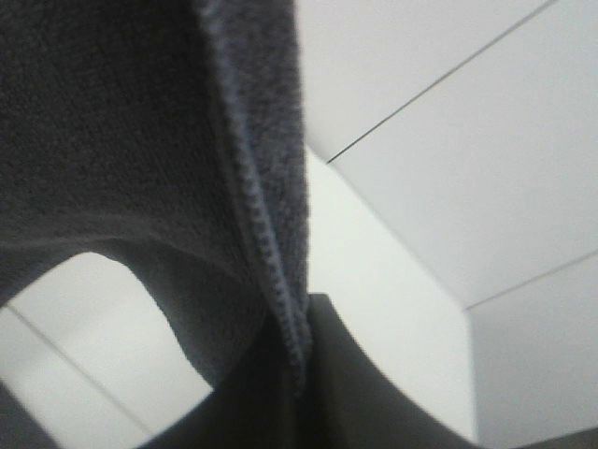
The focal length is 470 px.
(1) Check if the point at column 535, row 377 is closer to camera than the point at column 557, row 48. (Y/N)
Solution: N
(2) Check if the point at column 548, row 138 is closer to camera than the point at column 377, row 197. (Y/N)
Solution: Y
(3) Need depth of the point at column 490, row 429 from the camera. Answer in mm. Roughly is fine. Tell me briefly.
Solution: Close to 803 mm.
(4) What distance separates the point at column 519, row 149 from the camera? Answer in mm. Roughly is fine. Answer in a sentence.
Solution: Its depth is about 749 mm.
